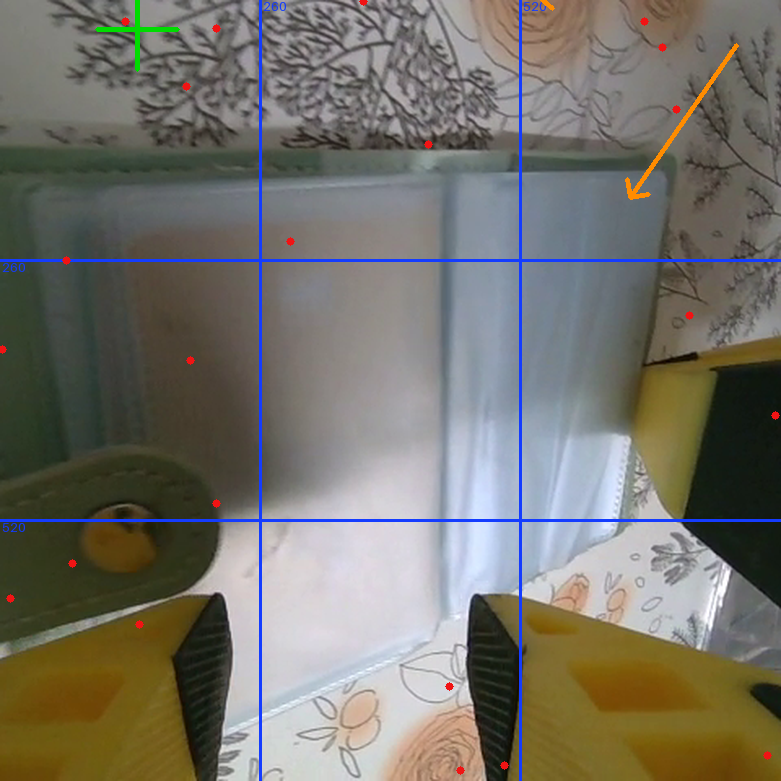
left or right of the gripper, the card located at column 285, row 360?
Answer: left
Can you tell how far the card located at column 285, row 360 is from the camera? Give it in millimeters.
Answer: 104 millimeters
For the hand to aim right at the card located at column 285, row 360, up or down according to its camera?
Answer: up
